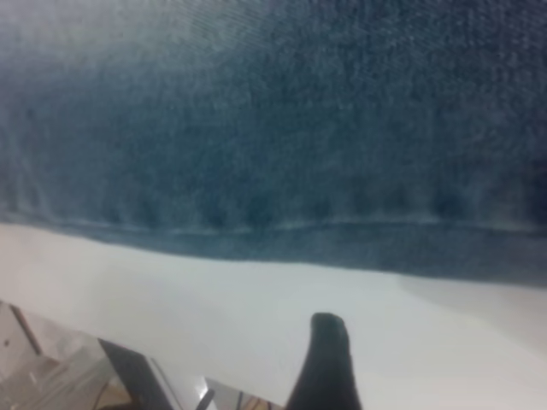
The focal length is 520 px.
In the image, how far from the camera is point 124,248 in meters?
0.22

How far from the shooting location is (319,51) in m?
0.12

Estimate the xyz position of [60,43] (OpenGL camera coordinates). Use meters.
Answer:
(-0.065, 0.052, -0.165)

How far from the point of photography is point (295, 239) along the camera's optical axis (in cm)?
14.9

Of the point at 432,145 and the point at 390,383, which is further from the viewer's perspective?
the point at 390,383

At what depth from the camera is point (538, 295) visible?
122 mm

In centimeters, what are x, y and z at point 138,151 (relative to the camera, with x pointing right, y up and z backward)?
(-4.1, 1.8, -16.6)

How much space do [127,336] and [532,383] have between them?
0.609 ft

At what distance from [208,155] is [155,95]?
2.3 centimetres

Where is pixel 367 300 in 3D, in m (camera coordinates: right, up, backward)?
(0.029, -0.027, -0.154)

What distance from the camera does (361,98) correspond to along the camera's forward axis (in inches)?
4.71

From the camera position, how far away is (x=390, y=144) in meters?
0.12

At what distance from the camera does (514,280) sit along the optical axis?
0.388 ft

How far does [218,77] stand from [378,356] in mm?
97

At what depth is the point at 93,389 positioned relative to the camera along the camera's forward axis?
4.072 feet

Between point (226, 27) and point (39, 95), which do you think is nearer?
point (226, 27)

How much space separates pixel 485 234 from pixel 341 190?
3.6 centimetres

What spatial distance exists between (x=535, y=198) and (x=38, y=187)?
0.18m

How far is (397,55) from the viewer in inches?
4.33

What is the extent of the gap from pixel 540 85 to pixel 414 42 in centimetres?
2.6
